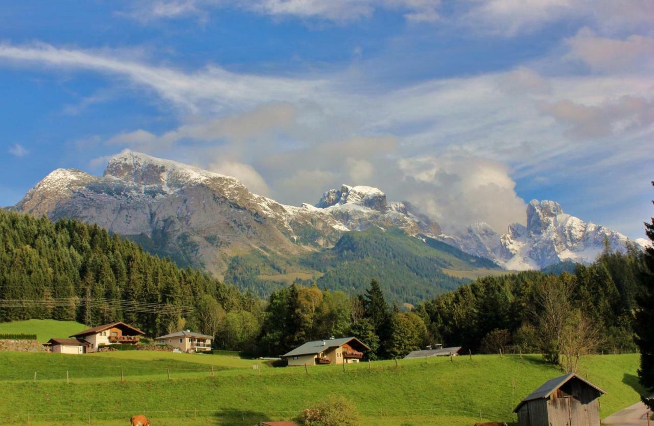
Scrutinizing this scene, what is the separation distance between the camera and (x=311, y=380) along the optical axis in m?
79.2

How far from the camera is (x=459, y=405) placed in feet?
236

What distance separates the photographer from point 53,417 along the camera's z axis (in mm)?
58781

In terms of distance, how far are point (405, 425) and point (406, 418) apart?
3243mm

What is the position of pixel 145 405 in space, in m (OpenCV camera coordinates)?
(-17.81, 18.91, 65.25)

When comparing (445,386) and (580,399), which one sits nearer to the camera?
(580,399)

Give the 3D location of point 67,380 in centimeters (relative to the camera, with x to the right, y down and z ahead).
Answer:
(-2730, 1767, 6988)

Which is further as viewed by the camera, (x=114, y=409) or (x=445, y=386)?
(x=445, y=386)

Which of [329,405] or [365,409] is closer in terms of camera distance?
[329,405]

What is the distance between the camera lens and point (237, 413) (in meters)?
65.0

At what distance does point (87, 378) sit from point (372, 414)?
32.8 metres

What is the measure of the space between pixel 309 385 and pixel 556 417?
27.9 m

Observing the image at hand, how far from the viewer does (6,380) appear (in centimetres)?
7038

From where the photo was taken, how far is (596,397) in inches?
2559

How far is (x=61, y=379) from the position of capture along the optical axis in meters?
71.2

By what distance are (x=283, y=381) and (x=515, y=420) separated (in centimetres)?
2647

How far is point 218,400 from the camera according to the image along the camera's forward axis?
226ft

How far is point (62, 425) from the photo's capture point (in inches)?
2218

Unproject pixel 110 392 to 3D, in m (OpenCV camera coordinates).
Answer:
(-22.31, 18.47, 68.25)

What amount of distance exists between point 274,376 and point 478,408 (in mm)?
24227

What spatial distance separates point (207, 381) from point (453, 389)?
93.1 feet
